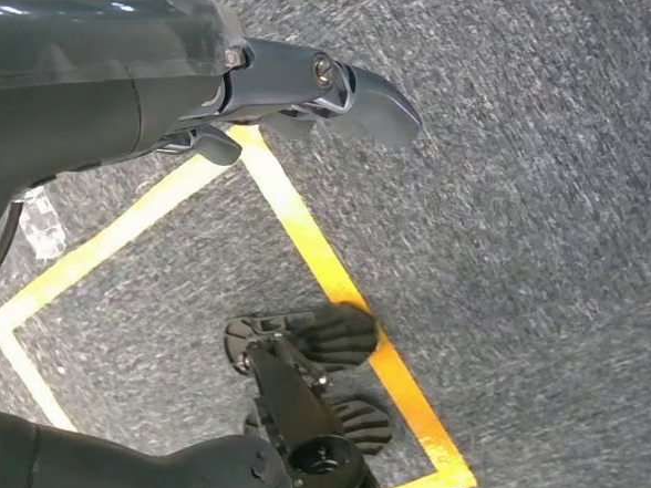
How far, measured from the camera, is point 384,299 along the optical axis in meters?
0.60

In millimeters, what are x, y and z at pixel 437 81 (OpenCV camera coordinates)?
(124, -181, 545)

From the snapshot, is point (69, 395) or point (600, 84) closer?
point (600, 84)

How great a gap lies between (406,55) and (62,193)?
0.49 meters

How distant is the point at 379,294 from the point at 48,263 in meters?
0.48

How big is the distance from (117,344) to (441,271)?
0.47m

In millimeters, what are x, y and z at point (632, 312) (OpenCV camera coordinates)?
(342, 77, 558)

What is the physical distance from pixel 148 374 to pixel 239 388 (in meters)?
0.14

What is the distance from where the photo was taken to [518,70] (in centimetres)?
53.0

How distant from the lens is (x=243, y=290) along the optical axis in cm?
63.4

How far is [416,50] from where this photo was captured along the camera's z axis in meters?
0.54

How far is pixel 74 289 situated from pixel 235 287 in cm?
25.1

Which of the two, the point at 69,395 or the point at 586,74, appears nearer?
the point at 586,74

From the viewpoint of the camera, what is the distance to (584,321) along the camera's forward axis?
22.40 inches

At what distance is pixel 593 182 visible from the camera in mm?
539

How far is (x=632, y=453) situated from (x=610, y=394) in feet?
0.26

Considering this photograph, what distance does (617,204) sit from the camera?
1.773ft

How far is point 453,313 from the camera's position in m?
0.59

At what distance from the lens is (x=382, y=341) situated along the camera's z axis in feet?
2.02

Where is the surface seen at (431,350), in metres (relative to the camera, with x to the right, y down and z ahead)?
(0.130, 0.132, 0.606)
